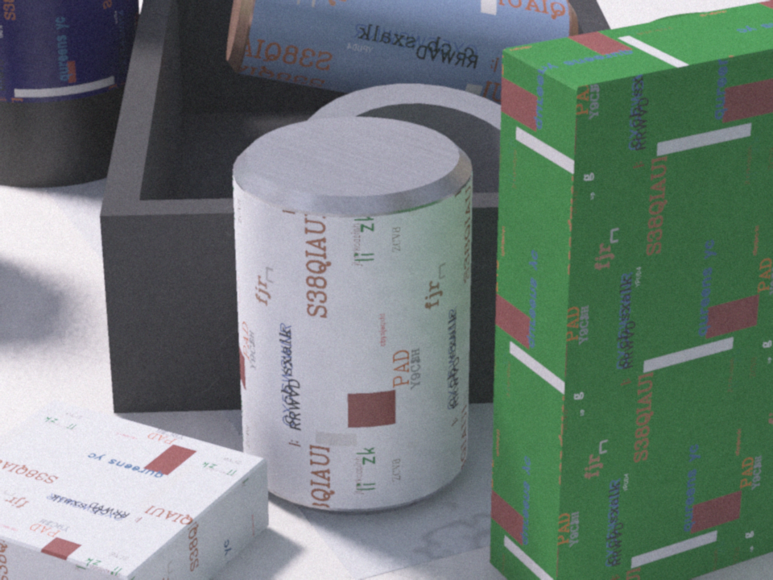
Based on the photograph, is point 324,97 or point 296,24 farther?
point 324,97

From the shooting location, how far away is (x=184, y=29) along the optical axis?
923 millimetres

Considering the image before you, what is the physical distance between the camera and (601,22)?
83.5cm

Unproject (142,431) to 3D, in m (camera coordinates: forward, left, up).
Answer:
(0.622, 0.077, -0.045)

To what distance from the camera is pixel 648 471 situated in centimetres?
56.4

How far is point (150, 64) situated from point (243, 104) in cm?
15.5

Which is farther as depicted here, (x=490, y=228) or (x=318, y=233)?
(x=490, y=228)

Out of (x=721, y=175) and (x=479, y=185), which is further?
(x=479, y=185)

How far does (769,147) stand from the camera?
53.8cm

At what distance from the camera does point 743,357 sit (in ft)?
1.851

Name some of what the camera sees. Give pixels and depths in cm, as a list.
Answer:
- can [390, 40]: 76.0 cm

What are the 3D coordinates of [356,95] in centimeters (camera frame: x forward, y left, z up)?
(74.0, 1.1, 7.3)

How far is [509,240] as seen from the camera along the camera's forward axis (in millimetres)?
545

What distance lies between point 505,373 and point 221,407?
15.3cm

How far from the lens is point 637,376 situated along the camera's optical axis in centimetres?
54.7

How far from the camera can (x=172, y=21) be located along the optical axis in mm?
877

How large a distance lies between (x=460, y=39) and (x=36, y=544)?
29.3cm

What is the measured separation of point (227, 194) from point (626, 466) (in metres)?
0.336
